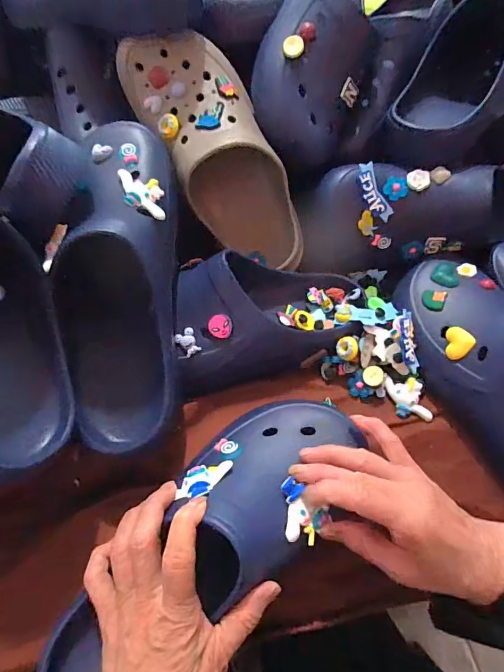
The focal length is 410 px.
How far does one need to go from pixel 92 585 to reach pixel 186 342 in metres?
0.204

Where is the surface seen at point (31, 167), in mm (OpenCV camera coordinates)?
(-163, -124, 300)

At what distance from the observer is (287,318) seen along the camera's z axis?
1.455 ft

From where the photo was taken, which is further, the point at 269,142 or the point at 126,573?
the point at 269,142

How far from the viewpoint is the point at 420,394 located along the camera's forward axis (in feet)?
1.393

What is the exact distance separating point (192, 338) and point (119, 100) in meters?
0.280

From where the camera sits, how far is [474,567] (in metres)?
0.272

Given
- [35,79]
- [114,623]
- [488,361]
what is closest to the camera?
[114,623]

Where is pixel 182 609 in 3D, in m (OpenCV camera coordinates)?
(-0.044, 0.172, 0.257)

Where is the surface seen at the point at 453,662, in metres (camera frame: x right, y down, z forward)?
(0.385, 0.625, 0.781)

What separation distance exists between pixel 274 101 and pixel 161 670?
0.481 m

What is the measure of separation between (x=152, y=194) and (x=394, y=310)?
273 millimetres

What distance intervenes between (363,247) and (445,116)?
156mm

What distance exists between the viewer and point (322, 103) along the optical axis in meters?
0.425

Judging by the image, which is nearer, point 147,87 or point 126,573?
point 126,573

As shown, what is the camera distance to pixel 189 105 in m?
0.418

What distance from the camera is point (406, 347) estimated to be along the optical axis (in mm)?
418

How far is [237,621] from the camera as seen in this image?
0.855 feet

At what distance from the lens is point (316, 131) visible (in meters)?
0.433

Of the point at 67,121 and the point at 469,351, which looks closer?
the point at 469,351

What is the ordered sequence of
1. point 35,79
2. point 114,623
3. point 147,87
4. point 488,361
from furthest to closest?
point 35,79, point 147,87, point 488,361, point 114,623

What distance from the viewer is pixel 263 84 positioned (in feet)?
1.379

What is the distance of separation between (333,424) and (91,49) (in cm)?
44.8
